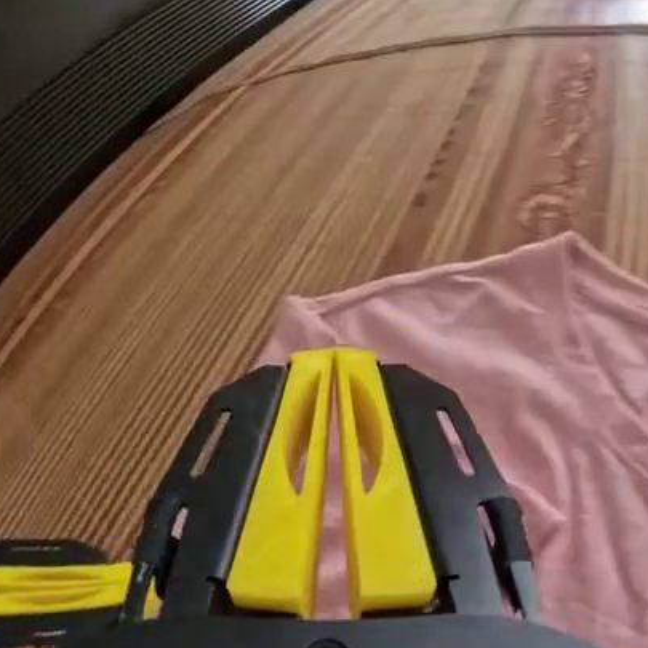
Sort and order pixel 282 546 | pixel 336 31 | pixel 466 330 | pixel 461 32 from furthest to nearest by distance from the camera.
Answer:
pixel 336 31 > pixel 461 32 > pixel 466 330 > pixel 282 546

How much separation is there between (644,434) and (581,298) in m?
0.086

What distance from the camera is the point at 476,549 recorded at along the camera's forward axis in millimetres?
64

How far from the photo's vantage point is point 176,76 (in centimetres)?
111.4

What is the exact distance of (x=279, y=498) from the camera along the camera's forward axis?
0.248 ft

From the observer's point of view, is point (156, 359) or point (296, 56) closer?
point (156, 359)

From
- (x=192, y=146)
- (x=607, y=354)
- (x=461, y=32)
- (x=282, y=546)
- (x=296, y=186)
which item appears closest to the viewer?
(x=282, y=546)

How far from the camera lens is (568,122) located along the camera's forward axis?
32.8cm

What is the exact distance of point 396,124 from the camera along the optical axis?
44.1cm

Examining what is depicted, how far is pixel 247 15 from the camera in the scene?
4.018ft

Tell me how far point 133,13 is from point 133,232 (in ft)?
2.840

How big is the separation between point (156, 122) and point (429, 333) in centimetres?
107.1

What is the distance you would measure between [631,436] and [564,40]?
18.13 inches

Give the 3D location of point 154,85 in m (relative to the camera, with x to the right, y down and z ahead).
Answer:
(-0.470, -0.645, 1.078)

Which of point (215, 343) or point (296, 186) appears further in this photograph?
point (296, 186)

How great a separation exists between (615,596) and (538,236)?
0.220m

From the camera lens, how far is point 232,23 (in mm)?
1197

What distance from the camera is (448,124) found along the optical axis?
1.311 feet

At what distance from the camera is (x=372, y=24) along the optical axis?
2.354ft

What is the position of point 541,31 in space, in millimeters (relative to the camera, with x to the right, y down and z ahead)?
(269, -359, 445)

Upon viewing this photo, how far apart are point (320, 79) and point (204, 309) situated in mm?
423

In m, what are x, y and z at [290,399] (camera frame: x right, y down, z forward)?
(-0.007, 0.016, 0.098)

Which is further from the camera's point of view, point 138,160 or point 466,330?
point 138,160
